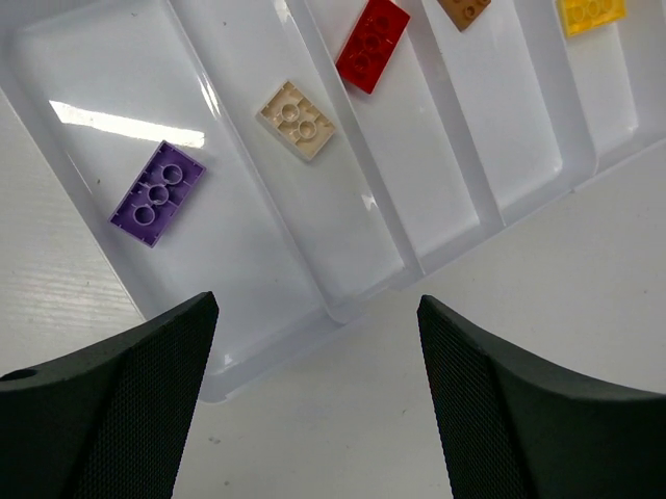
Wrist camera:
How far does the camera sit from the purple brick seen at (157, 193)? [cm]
I'd say 26.9 cm.

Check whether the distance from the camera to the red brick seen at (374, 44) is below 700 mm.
Yes

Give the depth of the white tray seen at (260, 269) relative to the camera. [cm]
Its depth is about 31.0 cm.

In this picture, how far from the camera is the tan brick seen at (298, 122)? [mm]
About 282 mm.

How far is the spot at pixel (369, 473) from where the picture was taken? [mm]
Its depth is about 369 mm.

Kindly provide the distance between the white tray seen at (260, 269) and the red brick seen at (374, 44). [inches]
The distance is about 7.2 in.

